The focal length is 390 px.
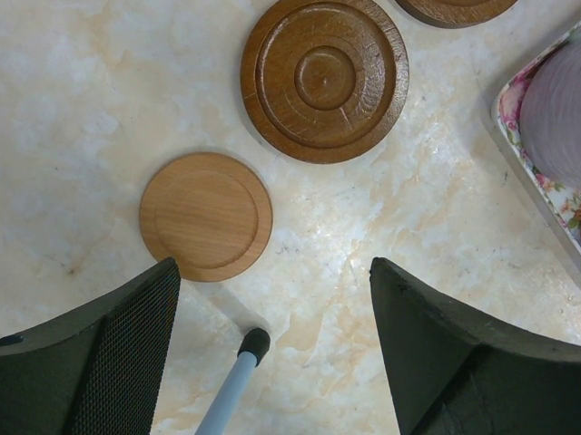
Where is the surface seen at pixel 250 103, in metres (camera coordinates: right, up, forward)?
(-0.026, 0.073, 0.251)

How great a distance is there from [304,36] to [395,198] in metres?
0.126

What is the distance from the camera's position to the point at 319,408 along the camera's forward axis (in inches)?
12.29

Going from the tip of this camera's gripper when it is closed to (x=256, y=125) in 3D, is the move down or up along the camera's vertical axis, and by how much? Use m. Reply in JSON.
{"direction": "up", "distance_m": 0.079}

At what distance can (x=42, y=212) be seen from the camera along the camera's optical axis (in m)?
0.257

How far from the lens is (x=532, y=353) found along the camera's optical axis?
64 mm

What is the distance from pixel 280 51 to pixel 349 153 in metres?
0.079

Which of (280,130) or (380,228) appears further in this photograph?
(380,228)

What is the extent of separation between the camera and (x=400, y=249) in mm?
293

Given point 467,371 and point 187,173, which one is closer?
point 467,371

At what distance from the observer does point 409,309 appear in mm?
109

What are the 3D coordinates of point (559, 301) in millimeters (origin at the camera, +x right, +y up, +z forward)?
(214, -67, 318)

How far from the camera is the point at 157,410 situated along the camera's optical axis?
29.6 cm

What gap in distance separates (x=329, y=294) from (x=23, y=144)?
0.767ft

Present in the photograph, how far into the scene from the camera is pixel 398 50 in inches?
10.02

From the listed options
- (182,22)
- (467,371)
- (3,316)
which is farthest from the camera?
(3,316)

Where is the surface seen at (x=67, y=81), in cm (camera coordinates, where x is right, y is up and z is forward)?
(-14.3, 8.8, 24.3)

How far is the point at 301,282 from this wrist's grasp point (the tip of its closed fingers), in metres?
0.144

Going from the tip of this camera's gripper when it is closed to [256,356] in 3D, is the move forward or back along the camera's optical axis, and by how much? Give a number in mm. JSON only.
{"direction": "forward", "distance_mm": 118}

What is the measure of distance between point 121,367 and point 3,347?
29 mm

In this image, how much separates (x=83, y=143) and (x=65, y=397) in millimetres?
225

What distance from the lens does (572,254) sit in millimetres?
308

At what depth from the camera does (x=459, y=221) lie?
0.294 metres

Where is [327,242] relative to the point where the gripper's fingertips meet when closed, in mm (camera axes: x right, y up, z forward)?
(32, 1, 136)

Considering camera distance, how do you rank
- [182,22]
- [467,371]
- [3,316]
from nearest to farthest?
[467,371], [182,22], [3,316]

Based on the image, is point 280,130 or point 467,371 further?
point 280,130

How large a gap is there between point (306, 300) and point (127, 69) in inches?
7.90
